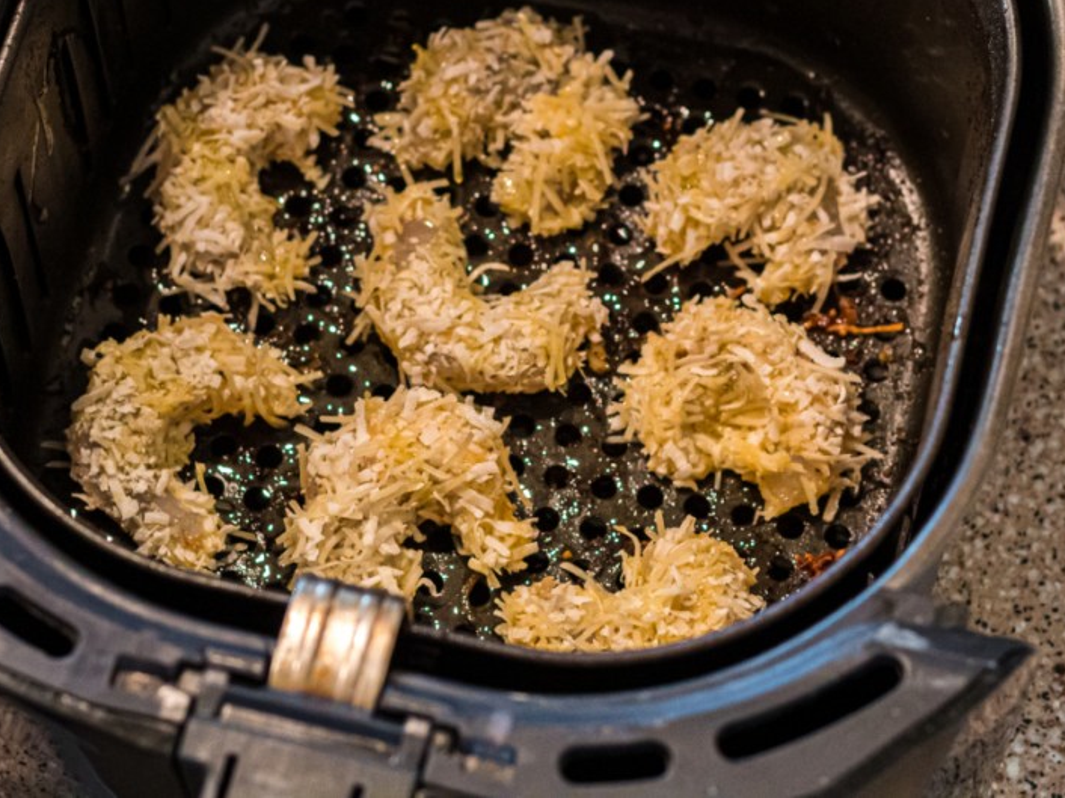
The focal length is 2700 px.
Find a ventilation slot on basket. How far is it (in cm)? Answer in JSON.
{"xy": [810, 712], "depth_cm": 49.2}
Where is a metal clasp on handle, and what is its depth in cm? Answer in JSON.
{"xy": [335, 643], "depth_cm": 48.2}
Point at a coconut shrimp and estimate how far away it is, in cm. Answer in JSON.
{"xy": [231, 165], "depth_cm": 63.1}
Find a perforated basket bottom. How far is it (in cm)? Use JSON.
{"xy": [608, 246], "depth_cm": 63.7}
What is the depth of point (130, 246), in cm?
63.2
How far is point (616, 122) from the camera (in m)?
0.641
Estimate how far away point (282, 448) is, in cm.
60.6
